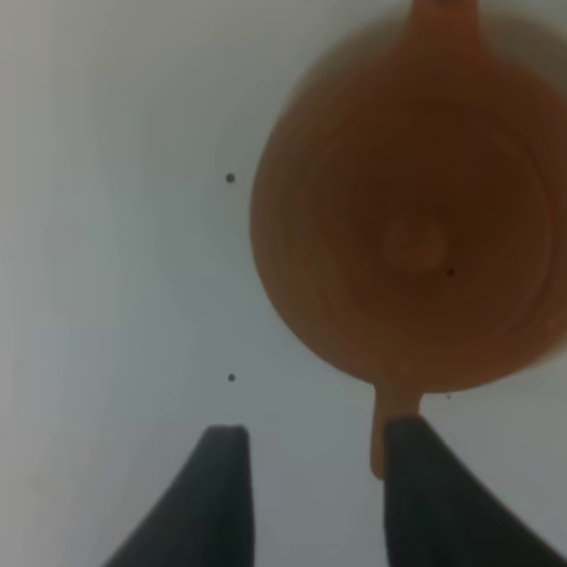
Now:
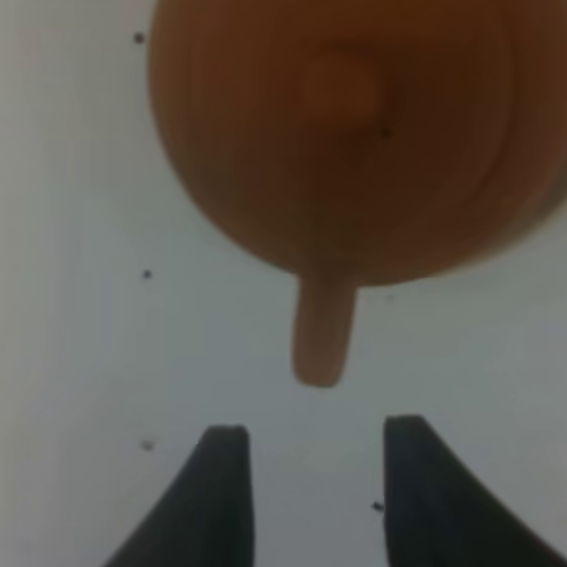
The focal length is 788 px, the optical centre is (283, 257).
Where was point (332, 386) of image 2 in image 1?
hidden
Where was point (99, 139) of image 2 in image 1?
[190, 261]
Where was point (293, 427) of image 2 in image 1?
[364, 517]
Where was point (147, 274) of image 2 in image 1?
[231, 377]
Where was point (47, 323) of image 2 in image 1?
[142, 422]
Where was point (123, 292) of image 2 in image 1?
[210, 393]
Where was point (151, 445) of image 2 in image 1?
hidden
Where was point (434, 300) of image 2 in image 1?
[489, 400]
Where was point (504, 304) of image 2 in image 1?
[553, 404]
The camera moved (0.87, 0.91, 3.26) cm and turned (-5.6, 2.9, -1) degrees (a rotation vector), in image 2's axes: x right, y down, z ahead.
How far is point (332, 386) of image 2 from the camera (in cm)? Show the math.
Match in image 1: hidden, so can't triangulate
Estimated depth ~ 22.6 cm
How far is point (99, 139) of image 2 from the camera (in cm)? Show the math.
Match in image 1: (190, 261)
Lens distortion: small
With the camera's turn undone = (190, 261) rotated by (5.6, -2.9, 1) degrees = (149, 182)
Parallax in x = 149 - 99 = 50 px
Pixels from centre = 149 - 283 = -134 px
Depth = (focal length * move right - pixels from centre * move ahead) / parallax = (788 * 0.87 - (-134) * 3.26) / 50 = (685.56 - (-436.84)) / 50 = 1122.4 / 50 = 22.4 cm
